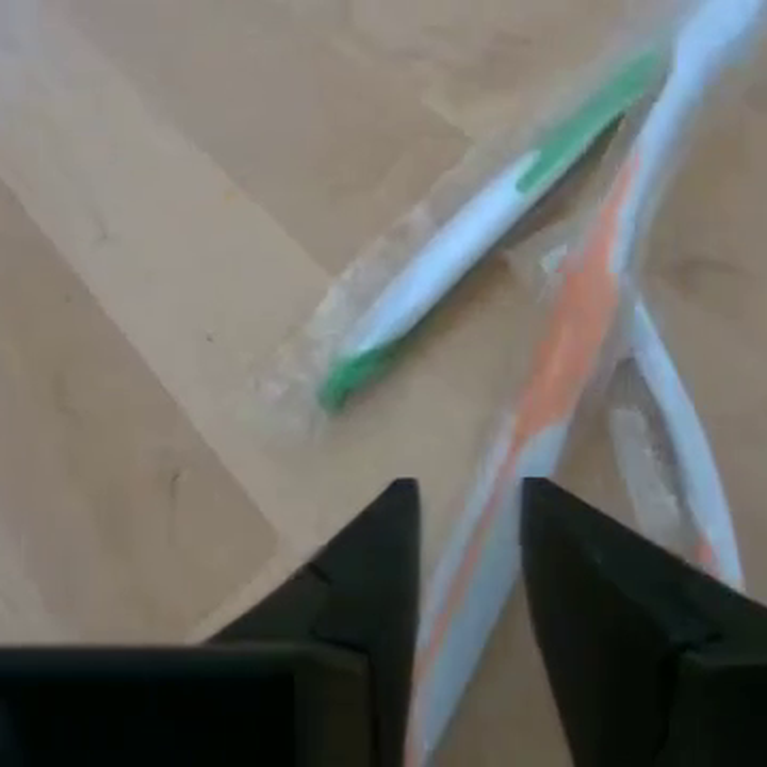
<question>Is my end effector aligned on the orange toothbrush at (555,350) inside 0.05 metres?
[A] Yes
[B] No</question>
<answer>[A]</answer>
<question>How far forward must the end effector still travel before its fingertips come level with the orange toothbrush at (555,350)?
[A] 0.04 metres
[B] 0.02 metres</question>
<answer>[A]</answer>
